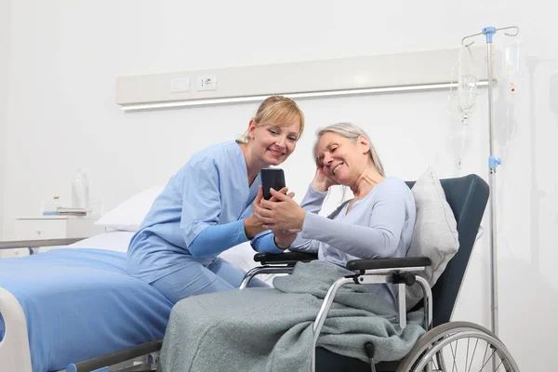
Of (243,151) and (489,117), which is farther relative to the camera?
(489,117)

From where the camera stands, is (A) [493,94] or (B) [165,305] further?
(A) [493,94]

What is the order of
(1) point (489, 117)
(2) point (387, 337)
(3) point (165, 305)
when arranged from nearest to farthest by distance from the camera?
(2) point (387, 337)
(3) point (165, 305)
(1) point (489, 117)

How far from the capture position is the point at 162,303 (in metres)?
2.06

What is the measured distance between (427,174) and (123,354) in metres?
1.10

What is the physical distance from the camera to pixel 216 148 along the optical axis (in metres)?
2.11

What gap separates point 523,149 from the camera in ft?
10.1

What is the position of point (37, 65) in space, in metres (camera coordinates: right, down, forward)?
(-1.58, -0.79, 4.00)

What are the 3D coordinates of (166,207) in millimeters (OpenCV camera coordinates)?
(-400, 77, 2160)

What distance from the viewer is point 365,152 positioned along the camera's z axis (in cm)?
202

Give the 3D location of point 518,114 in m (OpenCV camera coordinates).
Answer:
(1.22, -0.36, 3.11)

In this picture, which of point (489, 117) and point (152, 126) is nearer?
point (489, 117)

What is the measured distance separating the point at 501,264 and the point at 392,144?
826 millimetres

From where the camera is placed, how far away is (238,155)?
6.94 ft

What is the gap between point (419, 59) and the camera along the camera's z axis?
320 cm

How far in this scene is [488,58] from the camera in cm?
290

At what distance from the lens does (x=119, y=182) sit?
12.4ft

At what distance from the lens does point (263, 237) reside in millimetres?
2223

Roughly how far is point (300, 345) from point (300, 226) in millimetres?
373

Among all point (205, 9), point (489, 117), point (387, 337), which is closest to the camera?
point (387, 337)

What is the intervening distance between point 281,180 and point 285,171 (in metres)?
1.70

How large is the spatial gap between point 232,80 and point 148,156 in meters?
0.71

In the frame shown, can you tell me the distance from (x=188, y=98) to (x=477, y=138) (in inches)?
64.8
